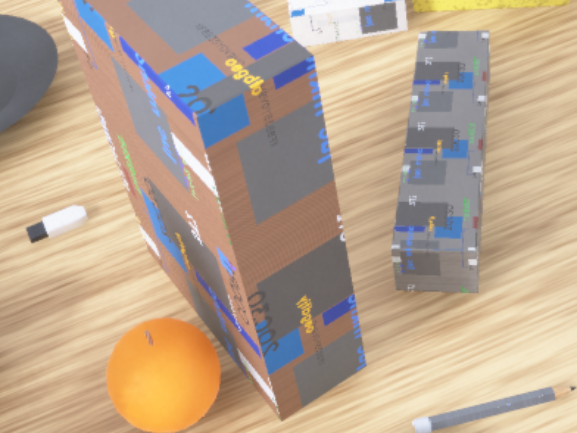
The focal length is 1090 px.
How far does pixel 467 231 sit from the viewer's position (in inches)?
24.07

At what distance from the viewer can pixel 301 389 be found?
1.911 ft

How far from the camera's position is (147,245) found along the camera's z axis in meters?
0.678

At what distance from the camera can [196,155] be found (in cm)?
45.8

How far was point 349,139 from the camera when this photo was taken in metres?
0.732

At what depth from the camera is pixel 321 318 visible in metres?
0.556
